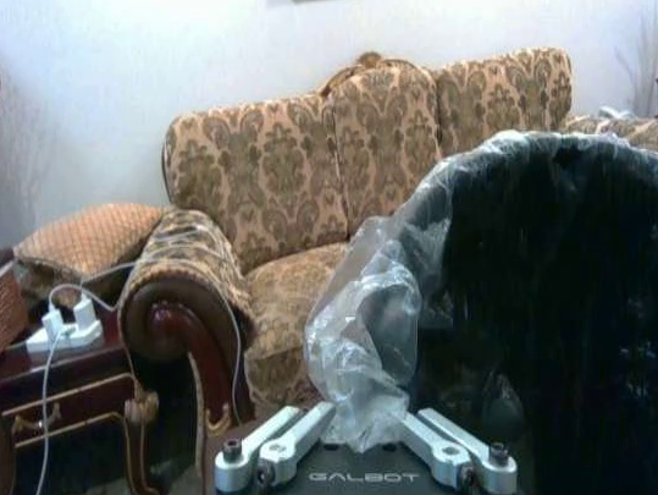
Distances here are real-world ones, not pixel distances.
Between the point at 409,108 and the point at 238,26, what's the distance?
0.881m
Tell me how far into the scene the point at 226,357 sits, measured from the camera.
1.258m
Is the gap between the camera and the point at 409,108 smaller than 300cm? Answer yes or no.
yes
